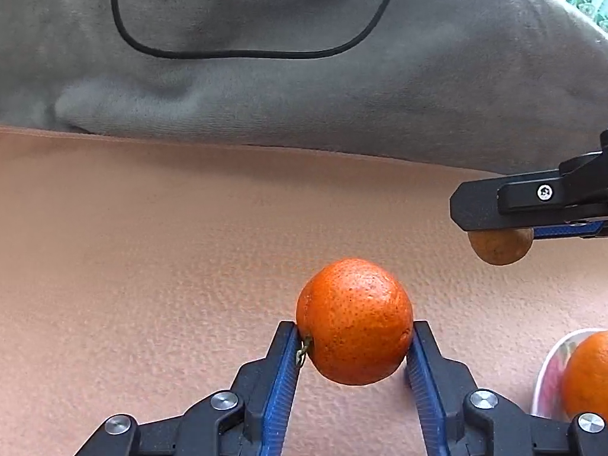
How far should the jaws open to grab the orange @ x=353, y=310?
roughly 3.4 centimetres

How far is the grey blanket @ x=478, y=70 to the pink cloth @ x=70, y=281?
roughly 28.0 centimetres

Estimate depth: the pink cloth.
roughly 14.7 centimetres

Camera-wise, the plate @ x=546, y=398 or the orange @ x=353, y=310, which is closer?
the orange

